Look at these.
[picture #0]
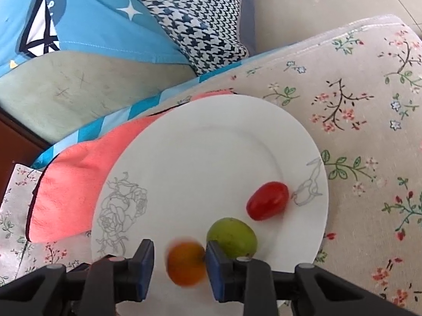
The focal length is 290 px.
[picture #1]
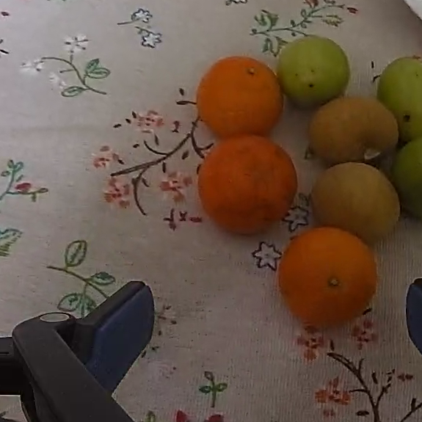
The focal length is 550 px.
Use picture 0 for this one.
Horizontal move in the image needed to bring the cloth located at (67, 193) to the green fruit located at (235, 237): right.
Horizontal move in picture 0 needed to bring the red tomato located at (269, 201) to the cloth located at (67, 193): left.
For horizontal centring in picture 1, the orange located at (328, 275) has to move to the left.
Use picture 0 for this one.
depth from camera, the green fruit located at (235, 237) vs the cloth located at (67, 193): closer
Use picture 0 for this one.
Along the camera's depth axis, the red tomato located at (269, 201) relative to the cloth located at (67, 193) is closer.
